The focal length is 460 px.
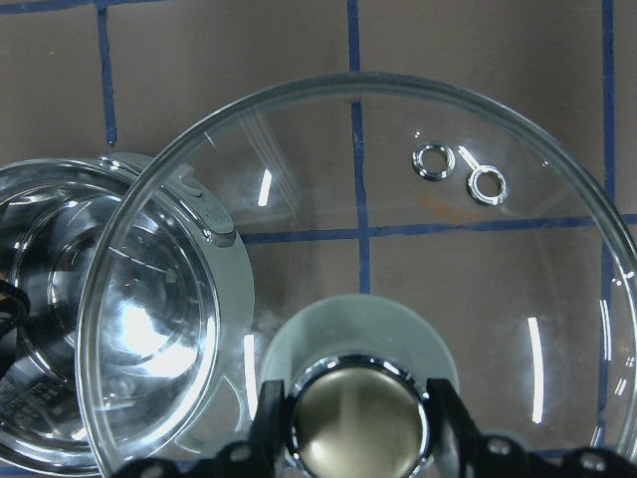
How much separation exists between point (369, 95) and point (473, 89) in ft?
0.893

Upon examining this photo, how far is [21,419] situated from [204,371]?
0.158m

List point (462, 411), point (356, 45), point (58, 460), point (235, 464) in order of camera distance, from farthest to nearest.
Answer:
point (356, 45), point (58, 460), point (462, 411), point (235, 464)

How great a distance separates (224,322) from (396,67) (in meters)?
0.281

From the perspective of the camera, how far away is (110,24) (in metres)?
0.442

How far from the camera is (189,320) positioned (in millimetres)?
355

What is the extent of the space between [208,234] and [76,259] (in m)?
0.155

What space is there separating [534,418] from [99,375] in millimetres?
425

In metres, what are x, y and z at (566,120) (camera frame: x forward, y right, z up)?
(0.434, 0.229, 0.109)

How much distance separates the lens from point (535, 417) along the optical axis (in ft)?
1.524

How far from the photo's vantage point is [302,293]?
0.460 metres

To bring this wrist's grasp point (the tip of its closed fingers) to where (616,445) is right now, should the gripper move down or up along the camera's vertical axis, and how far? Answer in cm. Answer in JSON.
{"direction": "down", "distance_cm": 3.2}

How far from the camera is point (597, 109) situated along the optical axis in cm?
43.2

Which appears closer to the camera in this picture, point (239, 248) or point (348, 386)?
point (348, 386)

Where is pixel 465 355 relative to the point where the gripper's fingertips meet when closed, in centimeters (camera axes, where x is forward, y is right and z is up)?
(30.1, 13.0, -5.9)

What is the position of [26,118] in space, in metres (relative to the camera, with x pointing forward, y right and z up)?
(0.454, -0.296, 0.117)

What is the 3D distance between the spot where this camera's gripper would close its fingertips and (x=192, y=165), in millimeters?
127

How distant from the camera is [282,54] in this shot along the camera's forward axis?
0.438m

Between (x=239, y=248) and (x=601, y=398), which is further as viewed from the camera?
(x=601, y=398)

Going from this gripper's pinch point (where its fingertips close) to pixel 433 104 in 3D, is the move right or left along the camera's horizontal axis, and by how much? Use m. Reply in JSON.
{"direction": "right", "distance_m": 0.037}

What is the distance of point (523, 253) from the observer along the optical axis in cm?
44.8

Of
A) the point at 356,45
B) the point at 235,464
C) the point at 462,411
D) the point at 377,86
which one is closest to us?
the point at 235,464

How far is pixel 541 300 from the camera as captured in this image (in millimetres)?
453

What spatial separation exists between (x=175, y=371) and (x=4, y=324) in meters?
0.122

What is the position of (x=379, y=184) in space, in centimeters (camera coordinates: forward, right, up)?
(44.7, 5.4, 5.0)

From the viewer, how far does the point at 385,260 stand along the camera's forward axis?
17.89 inches
